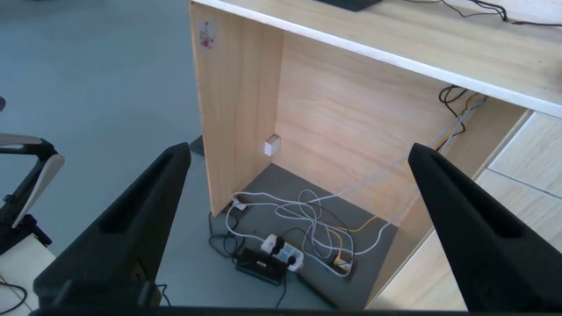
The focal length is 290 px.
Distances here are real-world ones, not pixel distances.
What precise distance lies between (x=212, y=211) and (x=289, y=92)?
62.0 centimetres

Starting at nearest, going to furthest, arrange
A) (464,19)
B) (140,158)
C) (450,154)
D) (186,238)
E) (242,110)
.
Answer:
(464,19), (450,154), (242,110), (186,238), (140,158)

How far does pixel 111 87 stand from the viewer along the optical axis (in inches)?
73.49

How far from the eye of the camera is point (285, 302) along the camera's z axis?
1.077m

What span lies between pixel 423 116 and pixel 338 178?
19.29 inches

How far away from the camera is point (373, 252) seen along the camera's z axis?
48.54 inches

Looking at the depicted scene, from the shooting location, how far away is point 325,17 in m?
0.622

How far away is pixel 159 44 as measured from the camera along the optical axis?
226.1cm

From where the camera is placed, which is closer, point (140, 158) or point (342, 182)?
point (342, 182)

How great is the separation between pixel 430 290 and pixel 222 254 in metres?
0.761

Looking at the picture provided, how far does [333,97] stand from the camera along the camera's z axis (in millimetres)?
1133

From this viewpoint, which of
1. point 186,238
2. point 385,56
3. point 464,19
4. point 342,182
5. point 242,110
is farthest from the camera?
point 342,182

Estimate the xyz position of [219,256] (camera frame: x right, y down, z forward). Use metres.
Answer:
(-0.263, 0.377, 1.174)

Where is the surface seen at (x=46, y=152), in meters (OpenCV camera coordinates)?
(-0.379, -0.021, 0.451)

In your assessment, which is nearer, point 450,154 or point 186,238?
point 450,154

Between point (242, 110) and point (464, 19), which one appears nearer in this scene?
point (464, 19)

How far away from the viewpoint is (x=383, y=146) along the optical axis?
1145 mm

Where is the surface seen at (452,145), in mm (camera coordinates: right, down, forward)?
(576, -68, 973)

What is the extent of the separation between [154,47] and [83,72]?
21.21 inches

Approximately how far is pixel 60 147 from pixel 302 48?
4.477 ft

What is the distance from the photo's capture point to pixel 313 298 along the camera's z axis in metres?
1.094

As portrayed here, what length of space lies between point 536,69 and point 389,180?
74.7cm

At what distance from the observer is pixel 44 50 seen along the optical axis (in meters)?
2.101
